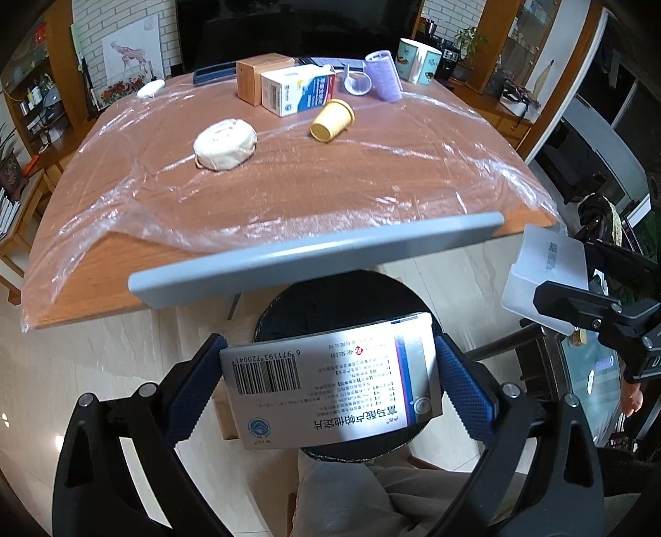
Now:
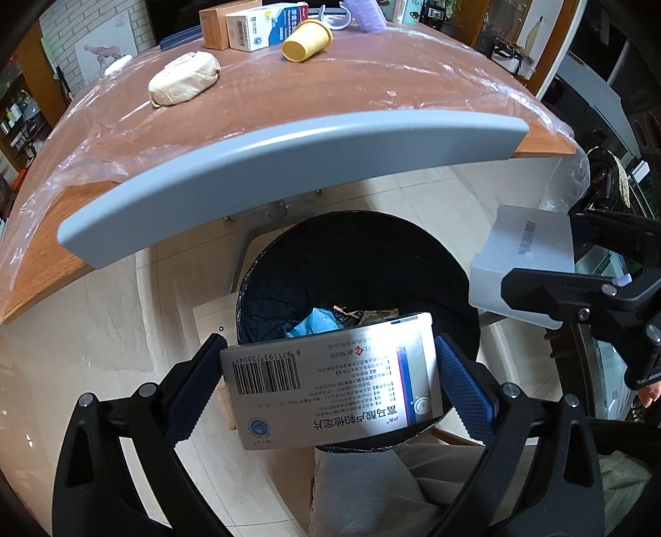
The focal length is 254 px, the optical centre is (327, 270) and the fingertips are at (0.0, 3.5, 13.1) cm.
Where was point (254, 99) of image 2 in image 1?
[287, 185]
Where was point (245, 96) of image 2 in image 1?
[279, 179]
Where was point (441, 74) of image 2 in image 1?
[442, 159]
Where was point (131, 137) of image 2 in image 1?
[179, 196]
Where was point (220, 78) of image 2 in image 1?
[256, 150]
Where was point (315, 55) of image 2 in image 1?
[338, 134]
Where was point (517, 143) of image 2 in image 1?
[493, 233]
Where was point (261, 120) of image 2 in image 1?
[293, 210]
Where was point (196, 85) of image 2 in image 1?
[237, 158]
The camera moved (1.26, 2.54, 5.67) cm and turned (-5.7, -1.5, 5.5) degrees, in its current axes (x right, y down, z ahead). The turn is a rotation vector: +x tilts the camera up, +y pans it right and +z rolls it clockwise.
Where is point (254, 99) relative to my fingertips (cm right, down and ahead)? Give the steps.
Same point in image 1: (287, 185)
Lens distortion: too large to triangulate
Depth ≈ 13.2 cm
Right of the camera ≈ -4.7 cm
Down from the camera ≈ -11.0 cm
Offset = (right, down, depth) − fingertips = (-4.7, -11.0, 13.2) − (0.0, 3.5, 13.1) = (-4.7, -14.5, 0.1) cm
Would the fingertips close on that exact spot? no
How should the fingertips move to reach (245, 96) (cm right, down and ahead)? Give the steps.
Same point in image 1: (279, 179)
Lens distortion: too large to triangulate
Depth ≈ 13.4 cm
Right of the camera ≈ -5.5 cm
Down from the camera ≈ -11.5 cm
Offset = (right, down, depth) − fingertips = (-5.5, -11.5, 13.4) − (0.0, 3.5, 13.1) = (-5.5, -15.0, 0.3) cm
Would the fingertips close on that exact spot? no
